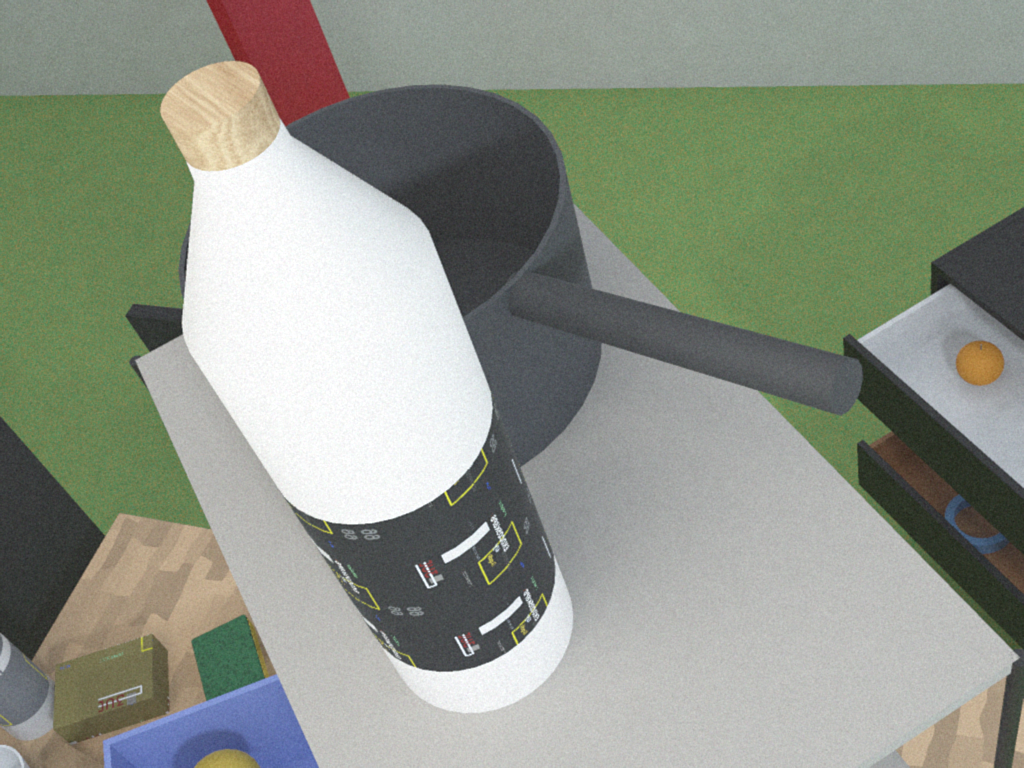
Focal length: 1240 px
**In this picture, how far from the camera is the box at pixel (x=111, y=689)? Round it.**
~1.5 metres.

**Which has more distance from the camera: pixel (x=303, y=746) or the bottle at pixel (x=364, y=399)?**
Pixel (x=303, y=746).

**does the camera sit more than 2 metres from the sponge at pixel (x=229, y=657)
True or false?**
False.

